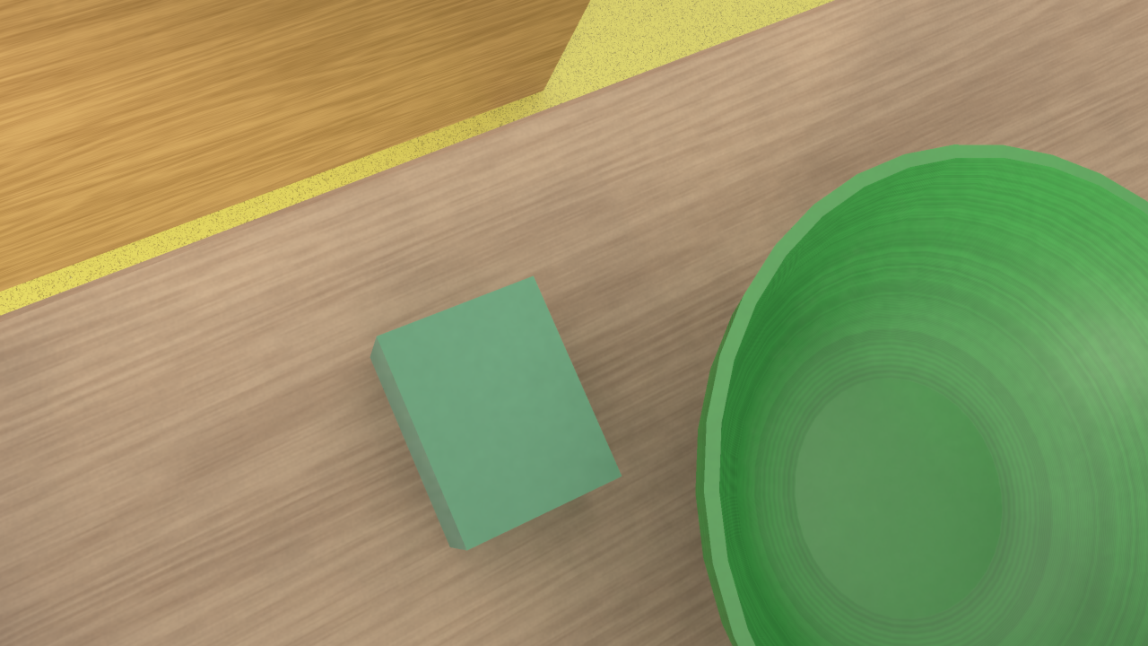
Is point column 754, row 420 nearer to the point the photo was taken from than the block seen at column 492, row 413? Reply YES or NO. Answer: NO.
Which is more close to camera, point column 839, row 194 or point column 1065, row 44? Answer: The nearer one is point column 839, row 194.
Need the closer of point column 726, row 499 and point column 709, row 449 to the camera. Answer: Point column 709, row 449, by the look of it.
What's the distance between the block seen at column 492, row 413 and point column 709, row 449? Roughly is fine. Answer: ~5 cm
Tell me the distance from the viewpoint to point column 442, row 487. Roughly is fine. Answer: Maybe 18 cm.
Give me the direct distance from point column 754, row 420 to point column 839, row 194. Roughly is fine. Answer: Close to 6 cm.
Estimate the distance between the camera and point column 380, row 336. Roughly is fine. Answer: Maybe 19 cm.
